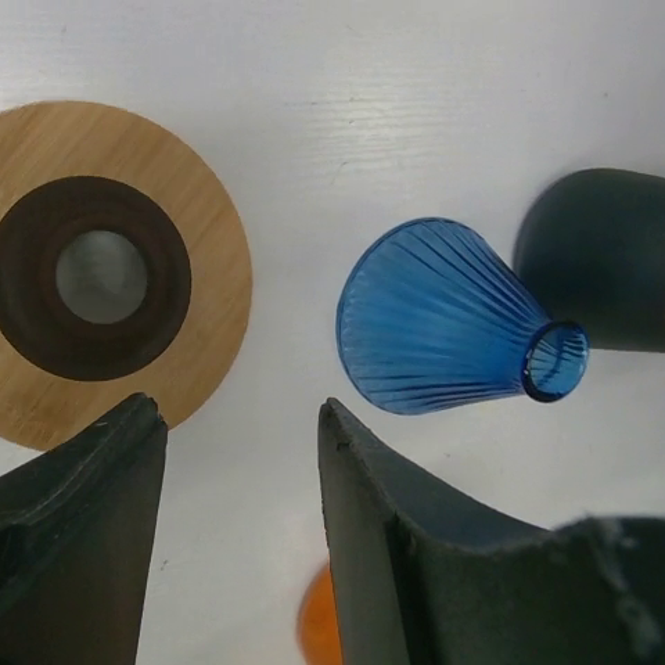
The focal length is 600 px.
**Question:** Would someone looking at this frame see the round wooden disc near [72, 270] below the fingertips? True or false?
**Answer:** false

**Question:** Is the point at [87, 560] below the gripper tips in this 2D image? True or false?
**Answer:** true

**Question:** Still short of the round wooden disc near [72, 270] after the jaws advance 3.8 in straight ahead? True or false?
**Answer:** false

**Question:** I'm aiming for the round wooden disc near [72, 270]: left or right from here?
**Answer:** left

